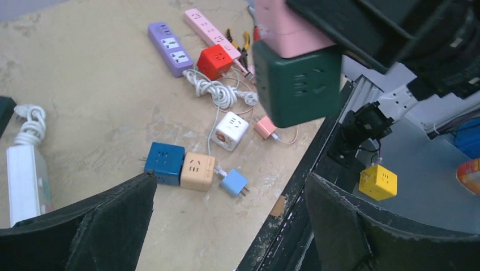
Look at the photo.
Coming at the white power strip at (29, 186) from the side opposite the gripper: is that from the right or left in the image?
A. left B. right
A
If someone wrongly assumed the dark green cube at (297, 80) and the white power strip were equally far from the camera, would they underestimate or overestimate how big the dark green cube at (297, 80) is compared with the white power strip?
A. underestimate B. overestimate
B
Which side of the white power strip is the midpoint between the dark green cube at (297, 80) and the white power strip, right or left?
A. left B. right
B
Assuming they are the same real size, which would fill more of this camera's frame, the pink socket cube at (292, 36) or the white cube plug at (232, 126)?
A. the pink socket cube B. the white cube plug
A
